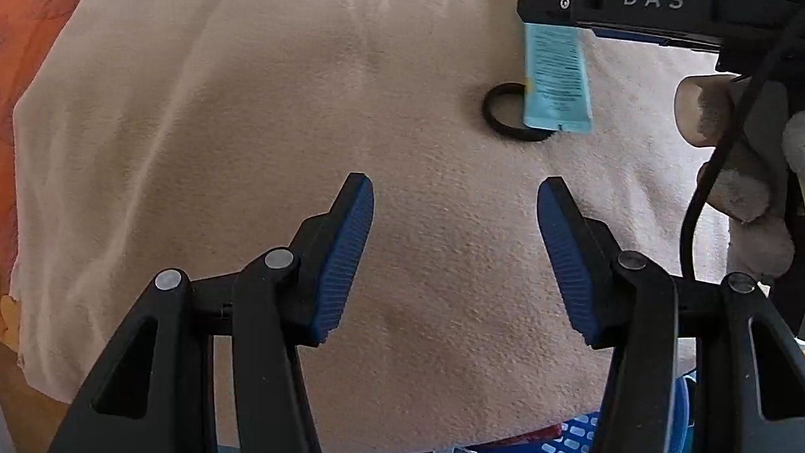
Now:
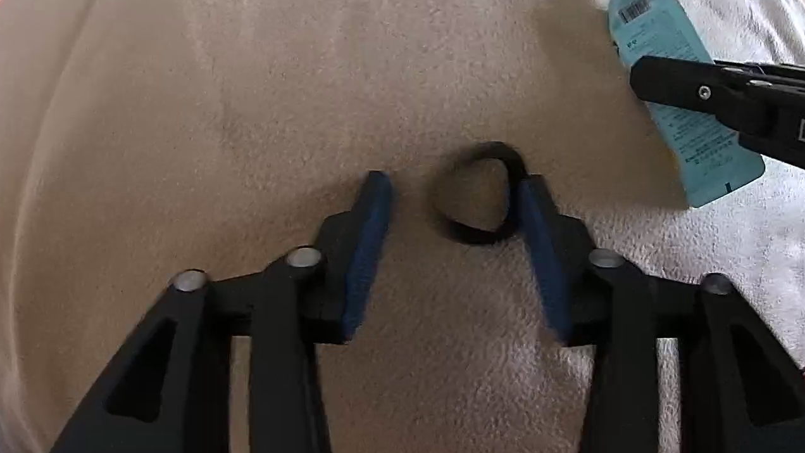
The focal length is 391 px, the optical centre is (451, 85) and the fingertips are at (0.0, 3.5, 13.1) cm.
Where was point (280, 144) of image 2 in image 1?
[412, 73]
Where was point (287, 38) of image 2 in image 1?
[412, 11]
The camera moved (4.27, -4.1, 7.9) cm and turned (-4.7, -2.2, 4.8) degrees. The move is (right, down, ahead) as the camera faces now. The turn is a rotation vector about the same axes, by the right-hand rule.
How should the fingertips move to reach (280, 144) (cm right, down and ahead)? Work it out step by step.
Match in image 1: (412, 73)
Lens distortion: too large to triangulate
Depth by eye: about 11.8 cm
Right of the camera: about -5.6 cm
Down from the camera: about 1.9 cm
From the fingertips = (right, down, depth) - fingertips = (-5.6, 1.9, 11.8) - (0.0, 3.5, 13.1) = (-5.6, -1.6, -1.3) cm
Between the fingers? no
